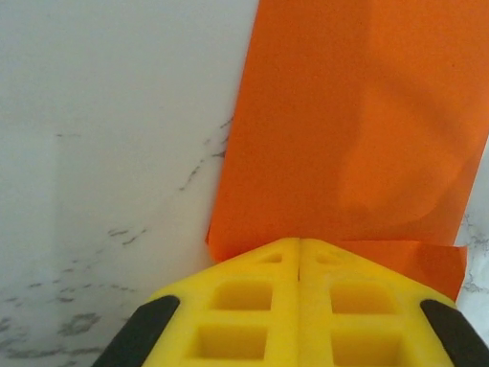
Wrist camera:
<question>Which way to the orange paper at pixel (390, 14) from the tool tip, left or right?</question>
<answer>right</answer>
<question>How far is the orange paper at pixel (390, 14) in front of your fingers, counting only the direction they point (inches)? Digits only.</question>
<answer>1.2</answer>
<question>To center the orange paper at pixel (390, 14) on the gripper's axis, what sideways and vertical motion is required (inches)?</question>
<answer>right 0.9 / up 2.1</answer>
